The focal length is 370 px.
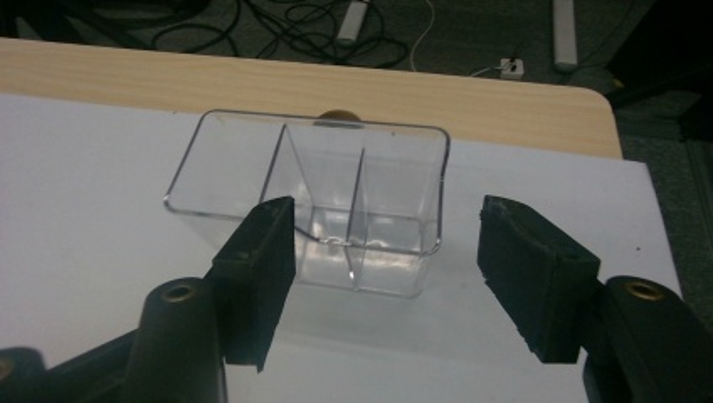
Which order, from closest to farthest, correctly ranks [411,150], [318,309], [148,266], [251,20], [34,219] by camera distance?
1. [411,150]
2. [318,309]
3. [148,266]
4. [34,219]
5. [251,20]

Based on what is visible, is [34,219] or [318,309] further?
[34,219]

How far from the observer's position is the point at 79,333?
242mm

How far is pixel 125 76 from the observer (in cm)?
38.5

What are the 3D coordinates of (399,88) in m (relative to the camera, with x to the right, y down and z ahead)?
(0.042, -0.110, 0.355)

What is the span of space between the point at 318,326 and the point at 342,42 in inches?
41.91

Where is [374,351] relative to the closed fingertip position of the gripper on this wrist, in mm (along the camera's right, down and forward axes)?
(3, 88, 115)

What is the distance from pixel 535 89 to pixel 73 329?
41.8 centimetres

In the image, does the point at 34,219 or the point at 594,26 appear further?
the point at 594,26

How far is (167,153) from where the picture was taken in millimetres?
310

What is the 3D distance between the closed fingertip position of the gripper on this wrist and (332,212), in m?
0.165

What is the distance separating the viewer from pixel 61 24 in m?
1.377

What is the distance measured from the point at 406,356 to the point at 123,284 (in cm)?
20.2

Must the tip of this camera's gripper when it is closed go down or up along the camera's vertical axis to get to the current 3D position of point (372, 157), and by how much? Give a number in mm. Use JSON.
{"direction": "up", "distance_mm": 33}

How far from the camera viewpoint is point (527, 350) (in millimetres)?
223

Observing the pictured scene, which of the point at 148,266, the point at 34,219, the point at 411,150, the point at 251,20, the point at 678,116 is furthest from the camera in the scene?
the point at 251,20

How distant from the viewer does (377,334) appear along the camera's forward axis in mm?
232

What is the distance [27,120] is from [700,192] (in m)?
1.151

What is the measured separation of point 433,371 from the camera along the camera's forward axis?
22.1 cm

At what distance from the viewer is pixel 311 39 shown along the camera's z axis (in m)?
1.208

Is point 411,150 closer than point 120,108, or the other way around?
point 411,150

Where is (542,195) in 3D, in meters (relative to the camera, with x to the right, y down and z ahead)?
(0.139, -0.004, 0.272)

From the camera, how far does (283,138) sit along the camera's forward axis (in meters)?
0.199

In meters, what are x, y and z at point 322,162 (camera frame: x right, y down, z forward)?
(-0.021, -0.024, 0.226)

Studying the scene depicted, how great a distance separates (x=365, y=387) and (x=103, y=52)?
0.442 m

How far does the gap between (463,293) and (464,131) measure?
0.150 meters

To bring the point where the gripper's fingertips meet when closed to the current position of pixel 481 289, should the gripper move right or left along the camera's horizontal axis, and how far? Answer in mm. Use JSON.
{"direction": "right", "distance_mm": 75}
